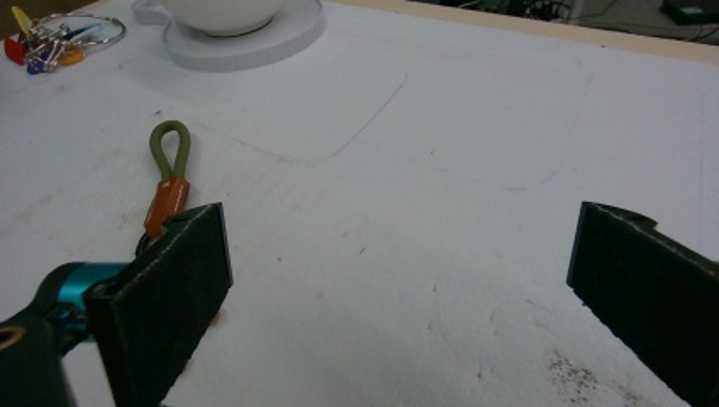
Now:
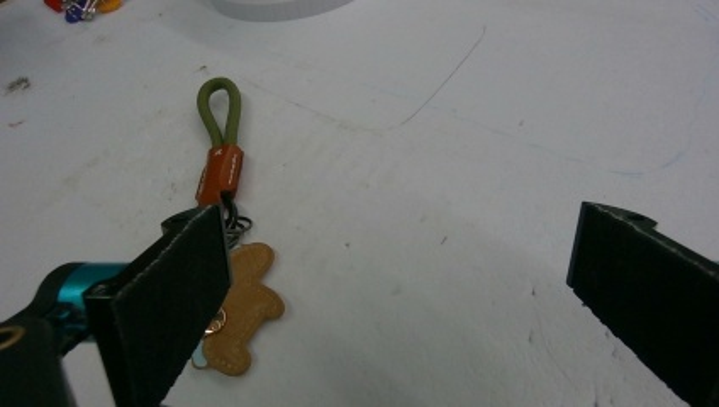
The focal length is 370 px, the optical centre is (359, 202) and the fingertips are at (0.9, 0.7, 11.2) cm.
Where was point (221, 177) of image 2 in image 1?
[168, 205]
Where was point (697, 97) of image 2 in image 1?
[569, 127]
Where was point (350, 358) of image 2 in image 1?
[275, 354]
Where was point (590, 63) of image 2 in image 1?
[489, 102]
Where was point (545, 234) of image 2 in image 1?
[446, 241]
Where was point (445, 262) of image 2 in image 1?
[362, 268]
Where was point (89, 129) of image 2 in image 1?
[44, 170]
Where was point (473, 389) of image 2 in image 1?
[380, 371]
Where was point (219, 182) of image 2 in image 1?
[166, 210]
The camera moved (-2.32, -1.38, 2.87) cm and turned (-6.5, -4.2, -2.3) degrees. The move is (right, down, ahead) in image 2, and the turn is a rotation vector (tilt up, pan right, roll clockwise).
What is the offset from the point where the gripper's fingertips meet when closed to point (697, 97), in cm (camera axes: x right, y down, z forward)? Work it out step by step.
In image 1: (569, 127)
Lens distortion: small
Corrected for the turn = (569, 127) rotated by (6.5, 4.2, 2.3) degrees = (618, 87)
Disparity in x = 618 − 697 = -79 px
Pixels from centre = 618 − 359 = 259 px
Depth = (focal length × move right − pixels from centre × move ahead) / disparity = (370 × (-2.32) − 259 × 2.87) / (-79) = (-858.4 − 743.33) / (-79) = -1601.73 / (-79) = 20.3 cm
Right of the camera ≈ 18.8 cm
Down from the camera ≈ -5.8 cm
From the fingertips = (right, down, depth) − fingertips = (18.8, -5.8, 20.3) − (0.9, 0.7, 11.2) = (17.9, -6.5, 9.1) cm
Between the fingers? no
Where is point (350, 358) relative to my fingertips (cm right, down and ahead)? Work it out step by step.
In image 1: (275, 354)
Lens distortion: small
Corrected for the turn = (275, 354) rotated by (6.5, 4.2, 2.3) degrees = (301, 302)
Disparity in y = 302 − 358 = -56 px
Pixels from centre = 302 − 202 = 100 px
Depth = (focal length × move down − pixels from centre × move ahead) / disparity = (370 × (-1.38) − 100 × 2.87) / (-56) = (-510.6 − 287) / (-56) = -797.6 / (-56) = 14.2 cm
Right of the camera = (x − centre x) × depth / focal length = (350 − 359) × 14.2 / 370 = -0.3 cm
Down from the camera = (y − centre y) × depth / focal length = (358 − 202) × 14.2 / 370 = 6.0 cm
From the fingertips = (right, down, depth) − fingertips = (-0.3, 6.0, 14.2) − (0.9, 0.7, 11.2) = (-1.2, 5.3, 3.0) cm
Between the fingers? no
